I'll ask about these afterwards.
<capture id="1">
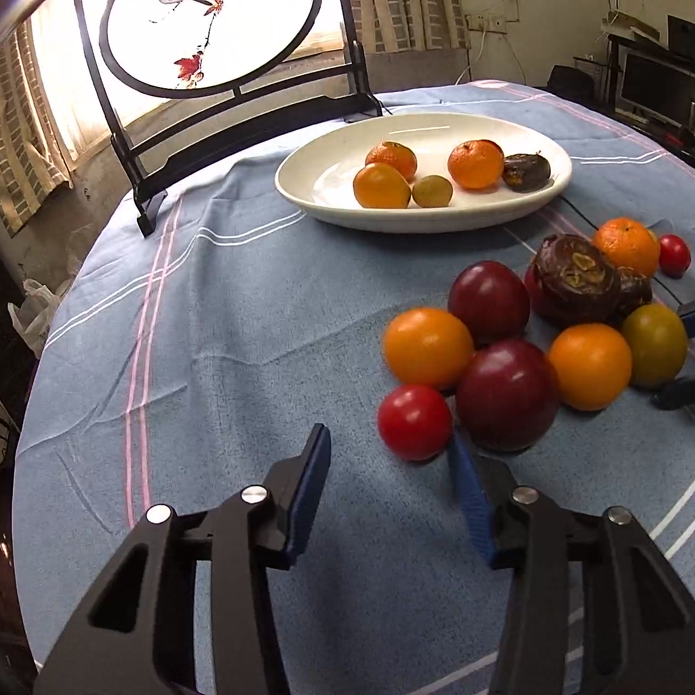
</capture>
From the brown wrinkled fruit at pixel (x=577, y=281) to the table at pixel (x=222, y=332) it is 176 mm.
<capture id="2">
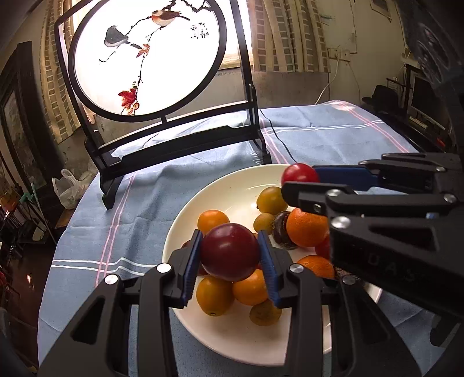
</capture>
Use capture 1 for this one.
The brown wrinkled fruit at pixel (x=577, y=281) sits 109 mm from the camera.
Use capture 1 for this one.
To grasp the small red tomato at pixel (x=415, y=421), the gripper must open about 26 mm.
